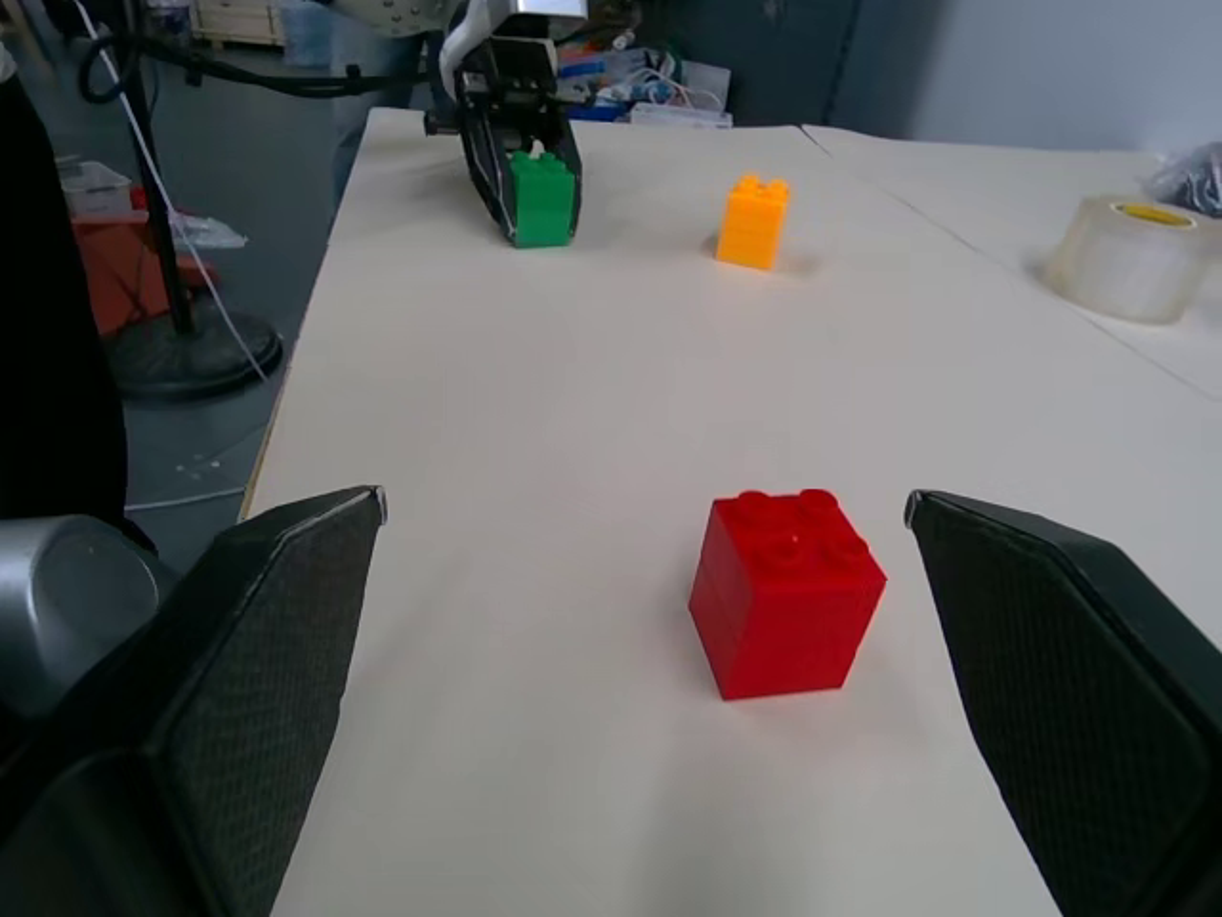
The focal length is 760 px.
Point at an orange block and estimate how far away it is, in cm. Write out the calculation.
Location: (749, 243)
Endpoints: (744, 264), (761, 181)
Span in the image = sqrt((761 - 744)^2 + (264 - 181)^2) = 85 px
True span: about 4.3 cm
Distance from the camera = focal length * true span / span in the image = 760 * 4.3 / 85 = 38.4 cm
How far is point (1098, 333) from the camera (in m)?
0.39
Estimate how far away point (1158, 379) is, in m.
0.35
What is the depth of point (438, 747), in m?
0.16
